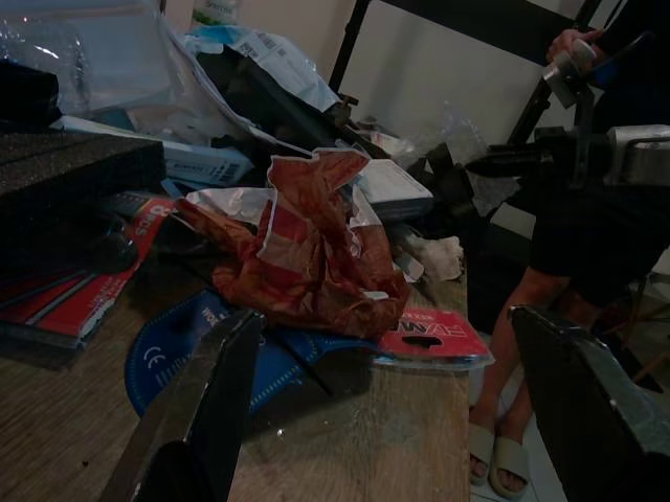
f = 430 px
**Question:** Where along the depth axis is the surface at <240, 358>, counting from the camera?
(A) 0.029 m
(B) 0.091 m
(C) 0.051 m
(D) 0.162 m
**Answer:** B

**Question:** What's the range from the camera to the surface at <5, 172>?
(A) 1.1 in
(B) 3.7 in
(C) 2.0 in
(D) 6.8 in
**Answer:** D

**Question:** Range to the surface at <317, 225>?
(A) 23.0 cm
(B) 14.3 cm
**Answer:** A

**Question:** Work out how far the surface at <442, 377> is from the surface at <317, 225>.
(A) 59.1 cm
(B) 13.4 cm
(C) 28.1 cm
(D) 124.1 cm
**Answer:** B

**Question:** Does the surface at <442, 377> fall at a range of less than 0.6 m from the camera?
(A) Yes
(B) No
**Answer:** A

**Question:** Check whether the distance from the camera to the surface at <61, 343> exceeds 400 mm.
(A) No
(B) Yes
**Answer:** A

